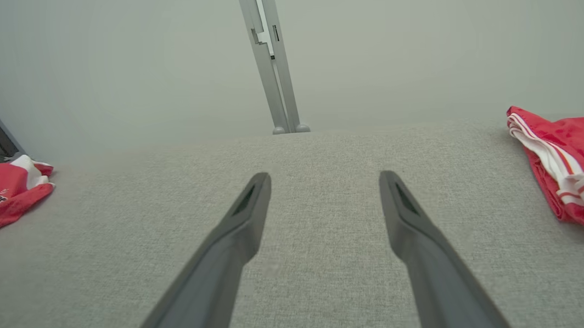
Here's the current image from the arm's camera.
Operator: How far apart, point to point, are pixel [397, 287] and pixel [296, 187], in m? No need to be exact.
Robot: 0.15 meters.
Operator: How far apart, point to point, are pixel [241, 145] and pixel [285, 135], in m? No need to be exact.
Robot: 0.07 meters.
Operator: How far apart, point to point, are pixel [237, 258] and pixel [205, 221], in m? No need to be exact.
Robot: 0.23 meters.
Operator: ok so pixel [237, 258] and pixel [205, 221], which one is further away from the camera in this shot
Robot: Pixel [205, 221].
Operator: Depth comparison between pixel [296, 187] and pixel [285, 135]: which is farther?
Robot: Pixel [285, 135].
